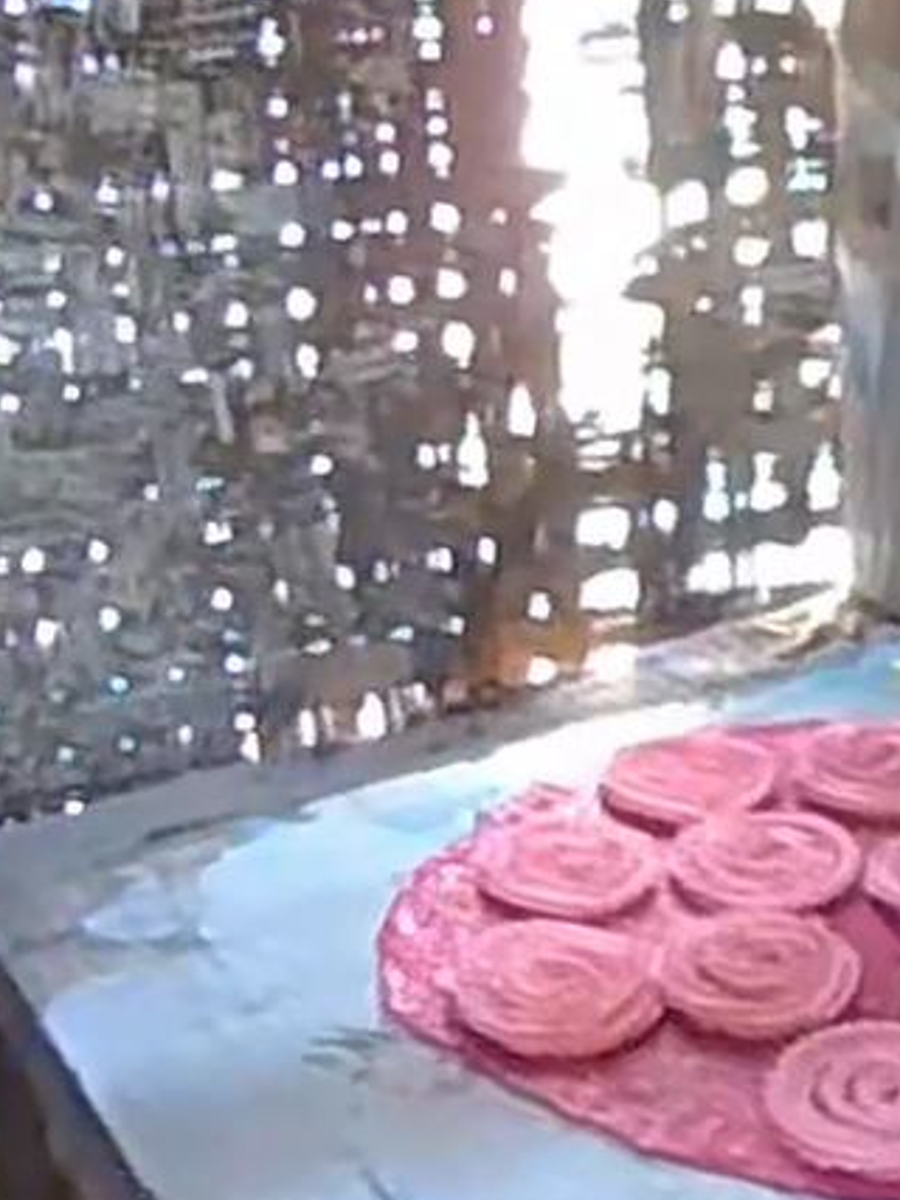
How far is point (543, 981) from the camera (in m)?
0.85
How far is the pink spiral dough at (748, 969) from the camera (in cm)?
85.2
